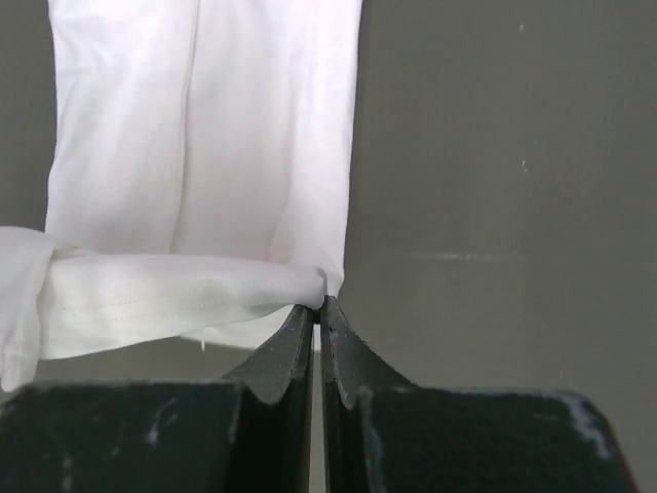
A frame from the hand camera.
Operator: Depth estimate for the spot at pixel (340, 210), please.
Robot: Close to 258mm.
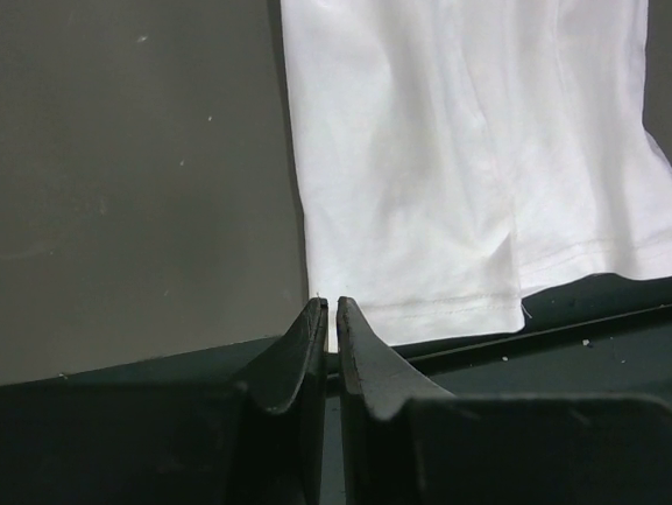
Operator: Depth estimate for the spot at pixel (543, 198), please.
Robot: Close to 234mm.
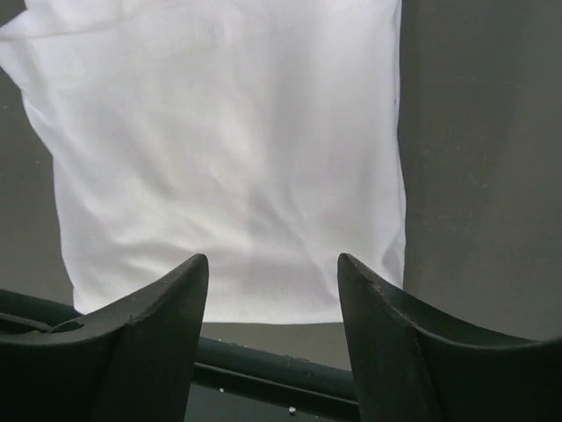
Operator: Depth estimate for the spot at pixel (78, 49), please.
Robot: Close to 203mm.
